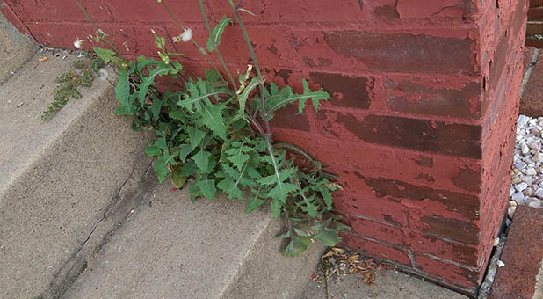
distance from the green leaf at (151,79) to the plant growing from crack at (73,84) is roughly 24.1 centimeters
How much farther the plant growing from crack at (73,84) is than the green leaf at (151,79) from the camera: 17.0 centimeters.
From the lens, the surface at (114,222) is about 107.6 centimeters away.
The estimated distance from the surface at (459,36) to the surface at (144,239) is 60.6 centimeters.
